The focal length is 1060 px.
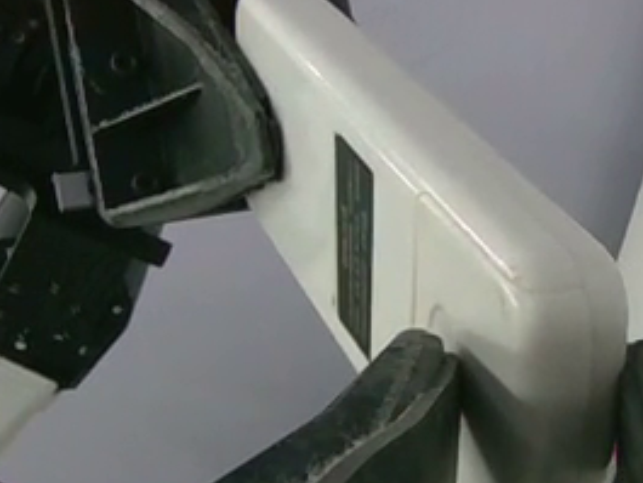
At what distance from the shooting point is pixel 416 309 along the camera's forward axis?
0.16 m

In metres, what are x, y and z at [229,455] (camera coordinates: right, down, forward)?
(-0.066, 0.164, 0.846)

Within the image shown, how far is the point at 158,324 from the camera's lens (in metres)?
0.81

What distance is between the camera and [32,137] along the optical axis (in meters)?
0.38

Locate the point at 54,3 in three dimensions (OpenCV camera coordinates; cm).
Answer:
(-6.7, -6.2, 29.2)

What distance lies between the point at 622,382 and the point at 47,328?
318 millimetres

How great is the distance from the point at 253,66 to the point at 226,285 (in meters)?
0.59

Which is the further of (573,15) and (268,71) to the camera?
(573,15)

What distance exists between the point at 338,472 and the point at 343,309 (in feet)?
0.34

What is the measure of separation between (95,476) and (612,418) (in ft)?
2.51

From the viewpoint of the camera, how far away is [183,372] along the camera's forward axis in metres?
0.82

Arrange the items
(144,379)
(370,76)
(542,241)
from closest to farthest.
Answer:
(542,241), (370,76), (144,379)

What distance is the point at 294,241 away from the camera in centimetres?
21.6

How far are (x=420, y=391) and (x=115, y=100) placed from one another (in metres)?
0.17

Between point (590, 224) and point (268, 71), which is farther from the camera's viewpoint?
point (590, 224)

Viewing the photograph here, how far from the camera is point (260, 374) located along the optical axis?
32.45 inches

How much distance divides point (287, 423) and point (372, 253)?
0.68 m

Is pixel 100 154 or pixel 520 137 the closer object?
pixel 100 154

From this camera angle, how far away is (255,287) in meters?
0.80

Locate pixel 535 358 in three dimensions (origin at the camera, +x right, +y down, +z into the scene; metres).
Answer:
(0.026, 0.014, 0.128)

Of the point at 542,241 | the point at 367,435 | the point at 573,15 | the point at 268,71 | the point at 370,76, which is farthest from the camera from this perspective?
the point at 573,15

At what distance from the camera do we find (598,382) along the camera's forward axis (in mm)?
127

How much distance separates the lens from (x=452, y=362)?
13.7cm
